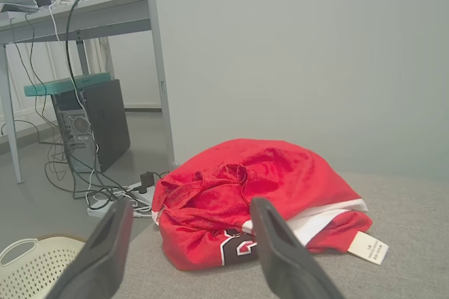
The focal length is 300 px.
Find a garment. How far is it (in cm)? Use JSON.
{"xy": [200, 240], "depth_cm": 32.1}
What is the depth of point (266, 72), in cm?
77.3
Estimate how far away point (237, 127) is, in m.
0.874
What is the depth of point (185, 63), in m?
0.861
